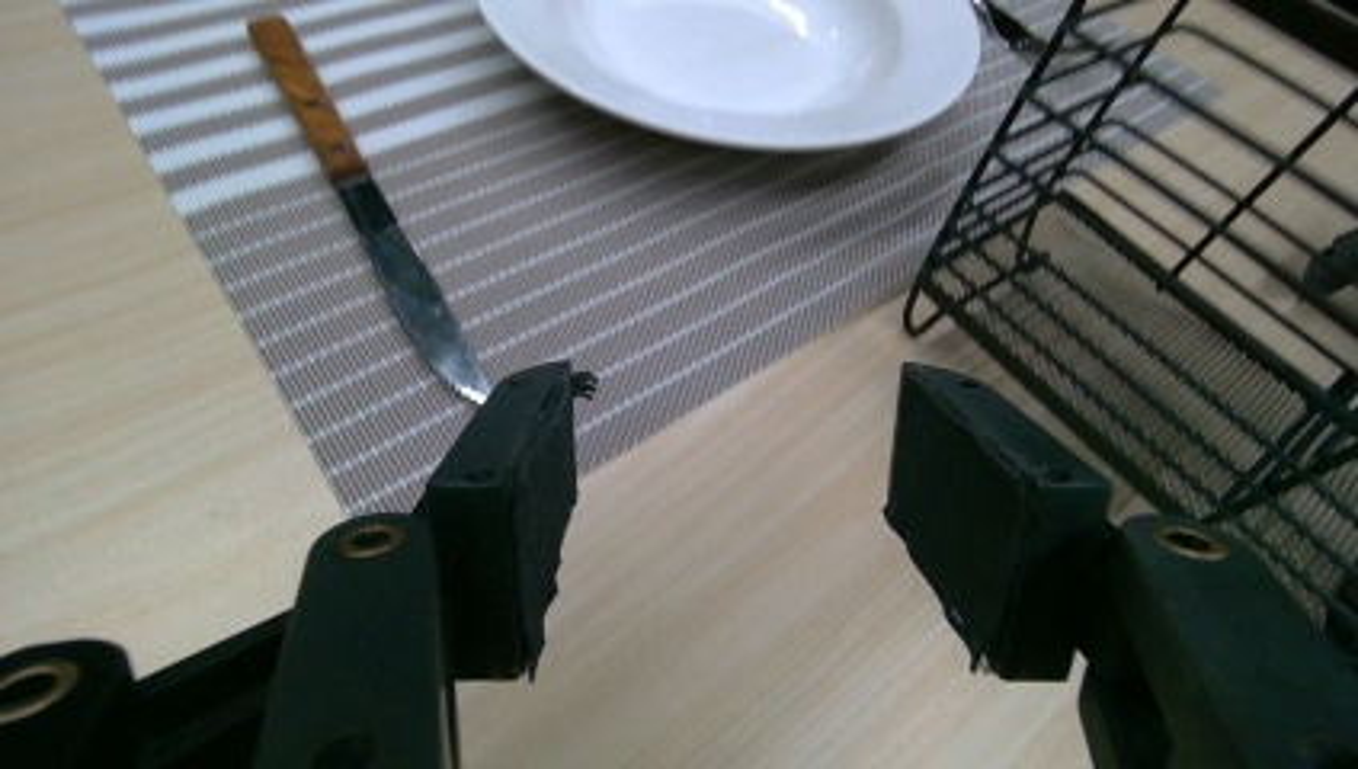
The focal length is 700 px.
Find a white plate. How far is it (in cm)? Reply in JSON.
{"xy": [731, 72], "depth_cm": 29.7}
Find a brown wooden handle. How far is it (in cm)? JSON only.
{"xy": [280, 49], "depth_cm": 26.6}
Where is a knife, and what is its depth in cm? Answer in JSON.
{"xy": [430, 325], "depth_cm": 21.2}
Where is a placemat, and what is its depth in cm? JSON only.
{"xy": [642, 254], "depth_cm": 24.4}
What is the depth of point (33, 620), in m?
0.161
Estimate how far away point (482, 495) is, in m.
0.073
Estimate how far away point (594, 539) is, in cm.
18.8
